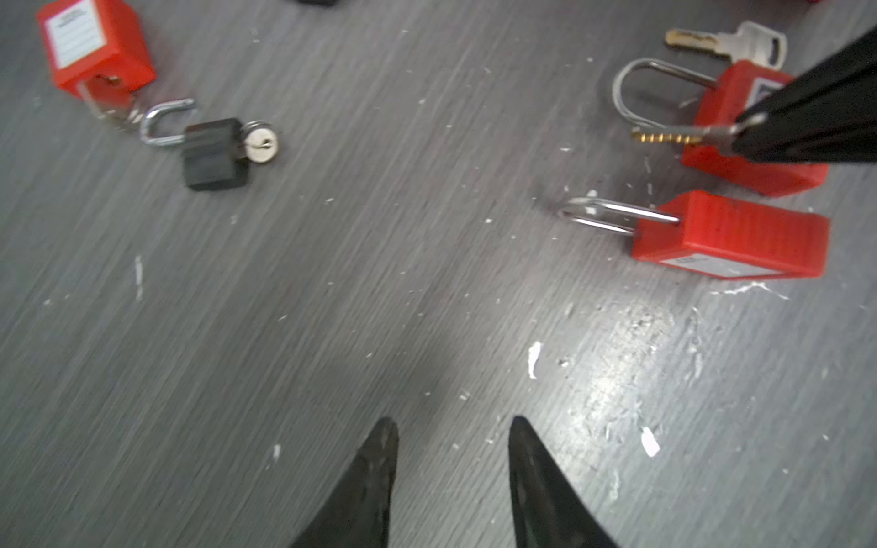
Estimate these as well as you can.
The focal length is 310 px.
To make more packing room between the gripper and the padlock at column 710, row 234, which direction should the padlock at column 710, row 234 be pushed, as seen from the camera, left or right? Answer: right
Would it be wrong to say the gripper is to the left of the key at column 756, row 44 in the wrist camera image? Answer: no
